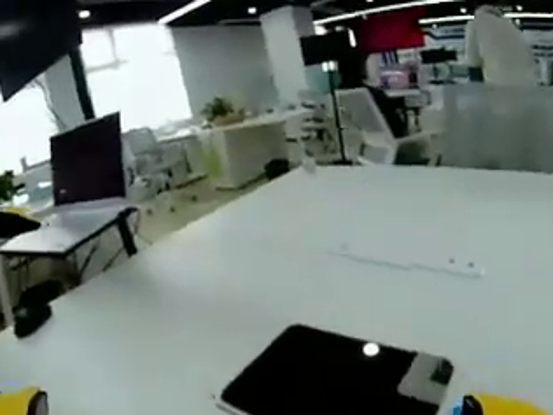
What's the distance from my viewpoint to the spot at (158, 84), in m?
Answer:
around 5.29 meters
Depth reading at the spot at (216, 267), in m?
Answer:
around 0.71 meters
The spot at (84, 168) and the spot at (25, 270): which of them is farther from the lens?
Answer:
the spot at (25, 270)
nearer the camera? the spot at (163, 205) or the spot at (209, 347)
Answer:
the spot at (209, 347)
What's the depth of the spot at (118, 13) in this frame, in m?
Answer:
around 4.54 meters
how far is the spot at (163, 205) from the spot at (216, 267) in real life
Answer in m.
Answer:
around 3.59 meters
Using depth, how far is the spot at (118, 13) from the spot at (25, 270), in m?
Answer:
around 3.99 meters
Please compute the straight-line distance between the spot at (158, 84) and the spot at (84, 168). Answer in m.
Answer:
around 4.89 meters
